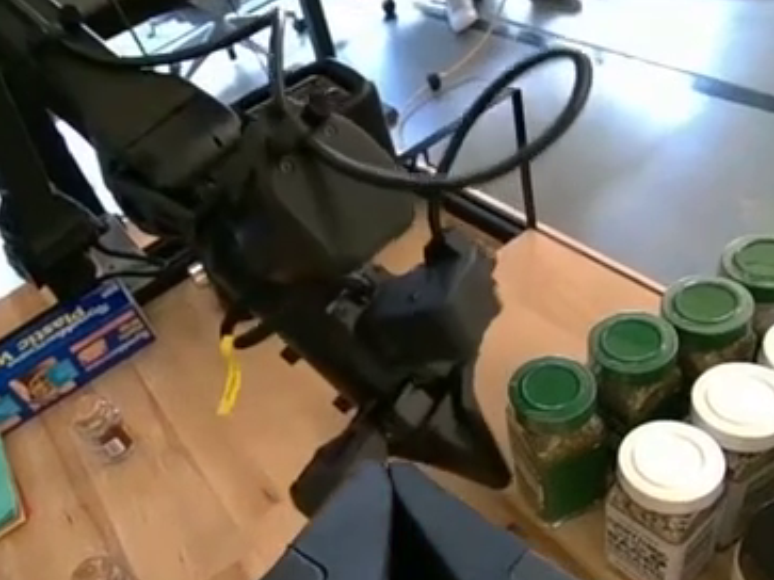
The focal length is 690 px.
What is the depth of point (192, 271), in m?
0.795
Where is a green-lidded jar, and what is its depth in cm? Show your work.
Location: (557, 433)
Edge pixels: (512, 445), (605, 433)
Size in the image = √((605 - 512)² + (445 - 433)²) = 94 px
Actual size ≈ 4.9 cm
Distance = focal length · actual size / size in the image = 690 · 4.9 / 94 = 36.0 cm
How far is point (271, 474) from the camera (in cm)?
57.7
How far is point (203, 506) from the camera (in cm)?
57.6
